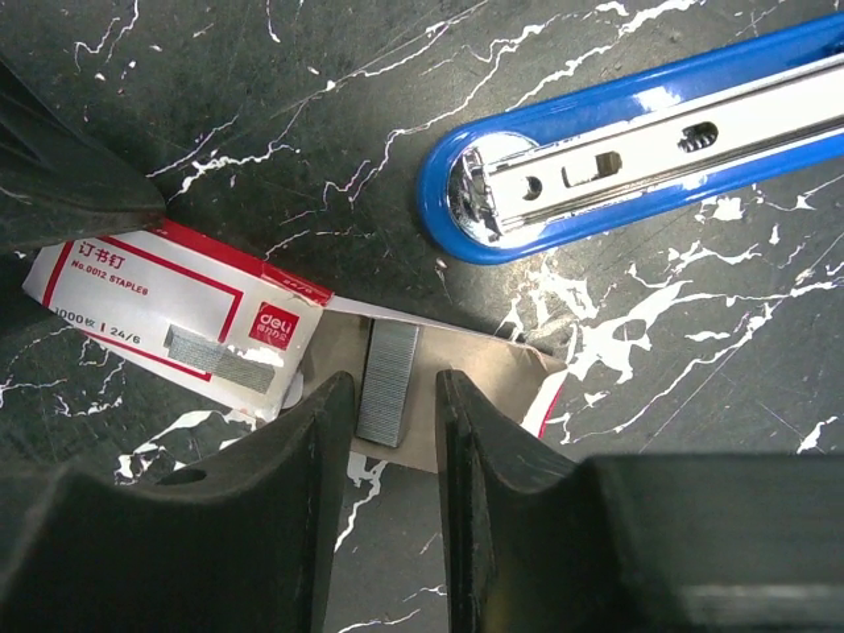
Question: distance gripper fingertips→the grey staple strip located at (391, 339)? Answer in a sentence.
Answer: Measured at the fingertips, my distance to the grey staple strip located at (391, 339) is 0.5 in.

